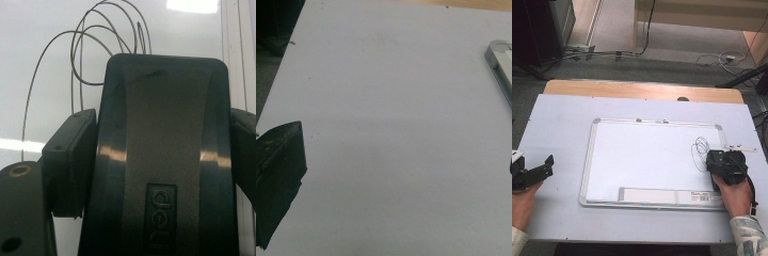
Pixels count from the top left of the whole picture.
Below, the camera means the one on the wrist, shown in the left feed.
Looking at this photo, what's the depth of the black board eraser at (163, 123)? Give it in metres. -> ~0.081 m
Looking at this photo, what's the depth of the surface at (29, 140)? Give it in metres. -> ~0.122 m
Looking at this photo, what's the depth of the surface at (168, 178)? Give it in metres. -> ~0.074 m
Looking at this photo, what's the depth of the surface at (26, 83)? Give it in metres. -> ~0.134 m
